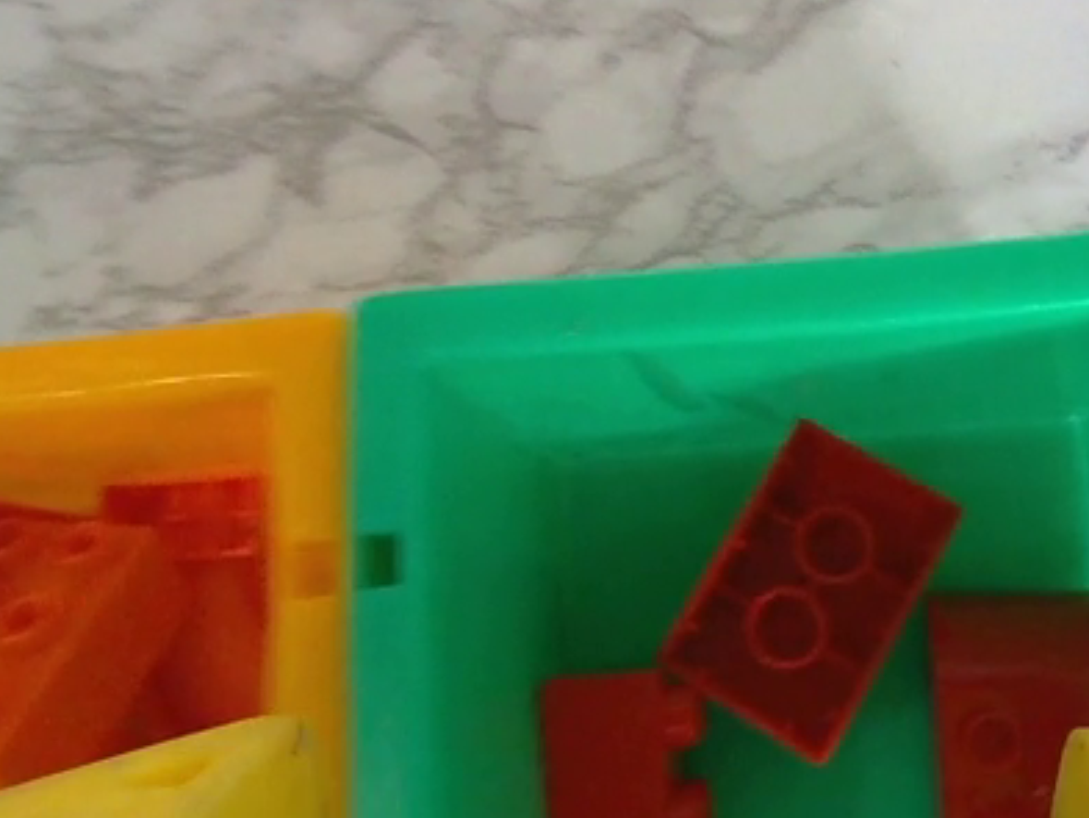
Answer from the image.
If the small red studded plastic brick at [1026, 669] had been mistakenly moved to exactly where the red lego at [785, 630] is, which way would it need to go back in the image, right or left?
right
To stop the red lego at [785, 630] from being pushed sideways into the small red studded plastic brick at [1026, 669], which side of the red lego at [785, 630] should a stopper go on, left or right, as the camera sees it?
right
